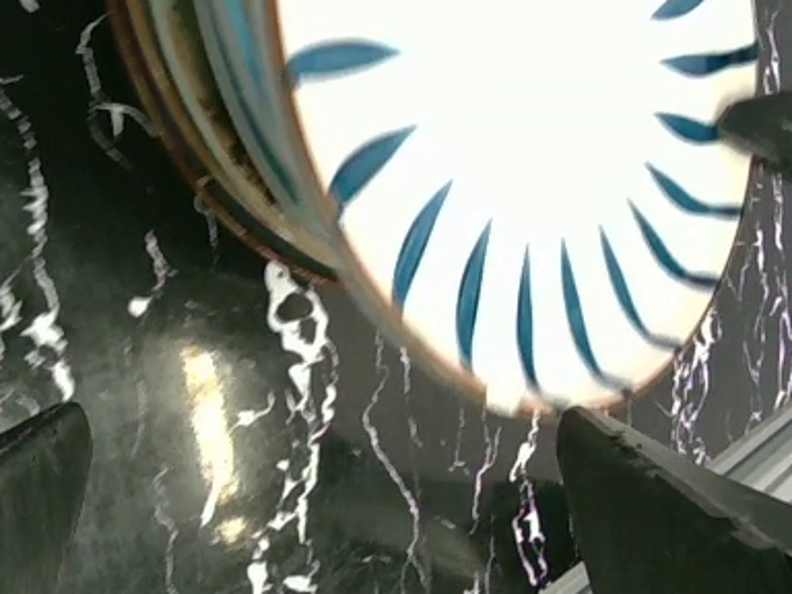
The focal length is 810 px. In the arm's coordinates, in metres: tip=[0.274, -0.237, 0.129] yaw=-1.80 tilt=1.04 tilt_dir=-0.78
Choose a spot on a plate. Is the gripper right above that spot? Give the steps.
Plate: pixel (512, 36)
Spot straight below the gripper: (61, 374)
Offset right in the image ≈ 0.087 m
Offset up in the image ≈ 0.097 m
Image right, in the arm's axes = (cos(yaw), sin(yaw)) = (cos(-1.80), sin(-1.80)) = (-0.227, -0.974)
Image up, in the arm's axes = (-sin(yaw), cos(yaw)) = (0.974, -0.227)
Move = offset right × image right + offset up × image up = 0.087 × (-0.227, -0.974) + 0.097 × (0.974, -0.227) = (0.075, -0.107) m
New position = tip + move = (0.274, -0.237) + (0.075, -0.107) = (0.349, -0.344) m
Length of the move = √(0.075² + (-0.107)²) = 0.131 m
Lined up (within 0.02 m)? 0.131 ≥ 0.02, so no
